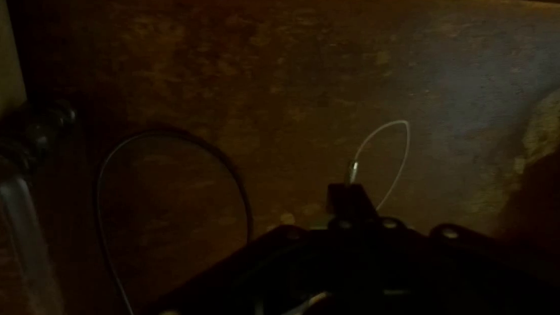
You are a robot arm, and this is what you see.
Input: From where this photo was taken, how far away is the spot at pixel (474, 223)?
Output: About 40.4 cm.
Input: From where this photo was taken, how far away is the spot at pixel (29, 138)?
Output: About 20.3 cm.
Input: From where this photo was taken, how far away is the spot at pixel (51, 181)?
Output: About 20.4 cm.
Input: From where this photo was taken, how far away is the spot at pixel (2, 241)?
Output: About 17.1 cm.
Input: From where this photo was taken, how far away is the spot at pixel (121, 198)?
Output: About 31.1 cm.
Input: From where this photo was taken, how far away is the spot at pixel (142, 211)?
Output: About 32.0 cm.
